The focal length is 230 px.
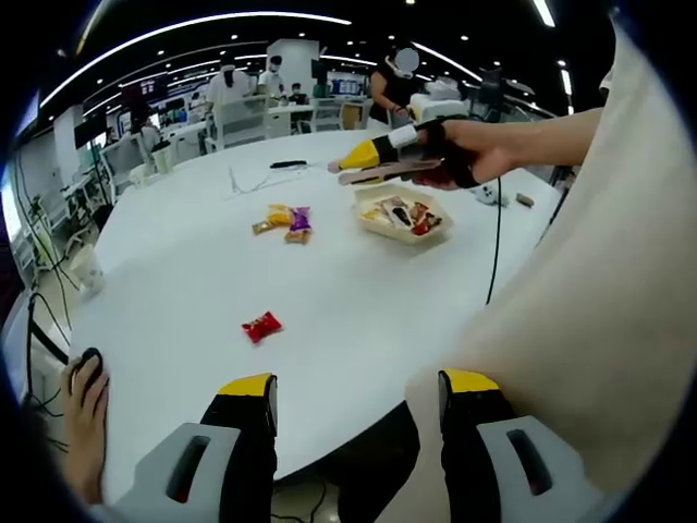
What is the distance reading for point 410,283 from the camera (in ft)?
1.130

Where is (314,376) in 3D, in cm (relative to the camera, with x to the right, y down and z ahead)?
(-4.3, 12.0, 23.1)

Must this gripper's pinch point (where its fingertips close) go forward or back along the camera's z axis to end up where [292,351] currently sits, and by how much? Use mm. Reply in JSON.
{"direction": "forward", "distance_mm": 125}

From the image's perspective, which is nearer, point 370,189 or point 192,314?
point 192,314

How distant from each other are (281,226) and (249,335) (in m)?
0.233

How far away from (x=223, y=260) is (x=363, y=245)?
9.43 inches

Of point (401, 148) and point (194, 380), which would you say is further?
point (401, 148)

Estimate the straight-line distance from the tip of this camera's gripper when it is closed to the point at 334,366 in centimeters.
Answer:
13.4

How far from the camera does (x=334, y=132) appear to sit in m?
1.053

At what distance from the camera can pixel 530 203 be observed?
0.692 metres

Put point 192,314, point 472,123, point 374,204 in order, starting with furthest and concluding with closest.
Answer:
point 374,204, point 192,314, point 472,123

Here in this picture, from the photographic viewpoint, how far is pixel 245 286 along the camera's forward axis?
12.20 inches

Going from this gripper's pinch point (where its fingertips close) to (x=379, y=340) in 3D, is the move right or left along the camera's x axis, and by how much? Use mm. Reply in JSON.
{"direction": "right", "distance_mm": 34}

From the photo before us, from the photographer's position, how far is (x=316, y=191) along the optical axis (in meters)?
0.534

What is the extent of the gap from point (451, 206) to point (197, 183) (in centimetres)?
73.7

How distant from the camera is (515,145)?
8.37 inches

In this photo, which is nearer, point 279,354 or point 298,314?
point 279,354

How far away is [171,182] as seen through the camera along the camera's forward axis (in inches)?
22.50

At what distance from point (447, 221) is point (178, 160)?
6.160 feet

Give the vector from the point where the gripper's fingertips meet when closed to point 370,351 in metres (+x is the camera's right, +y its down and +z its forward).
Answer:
(0.023, 0.049, 0.136)

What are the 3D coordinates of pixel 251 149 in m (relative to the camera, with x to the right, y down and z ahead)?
(-0.416, -0.475, 0.790)

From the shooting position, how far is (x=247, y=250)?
365 millimetres

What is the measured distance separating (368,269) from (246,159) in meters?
0.655

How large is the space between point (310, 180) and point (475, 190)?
1.721 ft

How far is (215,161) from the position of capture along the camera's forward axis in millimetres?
692

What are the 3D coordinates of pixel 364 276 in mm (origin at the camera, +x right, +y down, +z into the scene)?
(16, 14, 347)

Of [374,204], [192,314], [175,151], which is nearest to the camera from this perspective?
[192,314]
